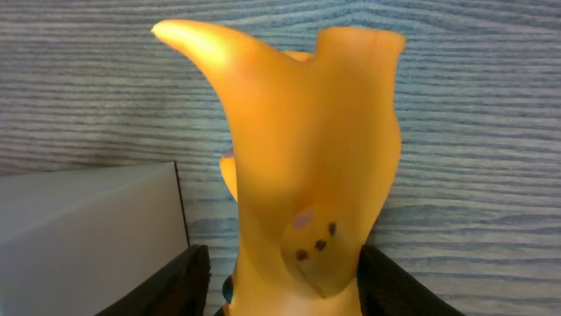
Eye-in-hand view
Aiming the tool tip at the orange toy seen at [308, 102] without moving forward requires 9 mm to the right and 52 mm up.
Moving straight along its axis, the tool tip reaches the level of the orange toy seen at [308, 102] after 6 mm.
